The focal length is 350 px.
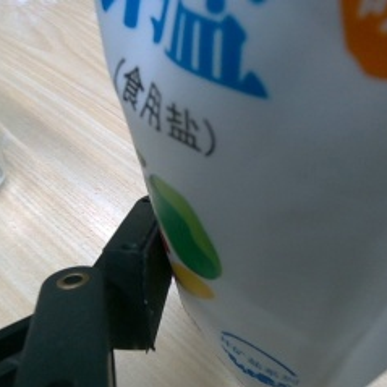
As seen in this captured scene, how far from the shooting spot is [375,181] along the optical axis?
42 millimetres

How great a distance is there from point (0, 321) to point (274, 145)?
15.0 centimetres

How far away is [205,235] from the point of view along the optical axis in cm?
6.2

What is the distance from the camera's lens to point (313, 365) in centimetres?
7.1

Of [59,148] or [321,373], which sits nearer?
[321,373]

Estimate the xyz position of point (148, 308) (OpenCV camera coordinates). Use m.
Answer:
(-0.010, 0.025, 0.078)

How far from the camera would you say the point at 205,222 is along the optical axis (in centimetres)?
6.0

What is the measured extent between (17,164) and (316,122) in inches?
7.88

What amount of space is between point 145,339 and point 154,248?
0.020 metres

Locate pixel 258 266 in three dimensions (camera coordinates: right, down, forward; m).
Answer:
(0.011, 0.013, 0.060)

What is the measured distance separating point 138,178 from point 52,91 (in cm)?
9.7

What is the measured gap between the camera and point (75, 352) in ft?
0.183

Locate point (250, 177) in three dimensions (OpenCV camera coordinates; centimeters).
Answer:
(0.8, -0.2, 5.0)

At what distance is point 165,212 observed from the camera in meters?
0.067

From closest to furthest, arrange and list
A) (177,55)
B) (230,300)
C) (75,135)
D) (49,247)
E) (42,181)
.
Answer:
(177,55) → (230,300) → (49,247) → (42,181) → (75,135)

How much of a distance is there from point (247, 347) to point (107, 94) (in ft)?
0.729

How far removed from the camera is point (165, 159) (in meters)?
0.057

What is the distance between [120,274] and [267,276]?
0.033 m

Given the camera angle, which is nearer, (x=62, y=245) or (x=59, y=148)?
(x=62, y=245)

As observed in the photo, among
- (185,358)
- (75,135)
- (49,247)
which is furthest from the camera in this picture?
(75,135)

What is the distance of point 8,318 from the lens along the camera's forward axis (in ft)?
0.501

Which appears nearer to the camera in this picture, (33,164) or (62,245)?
(62,245)

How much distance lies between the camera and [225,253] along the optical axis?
0.062 meters
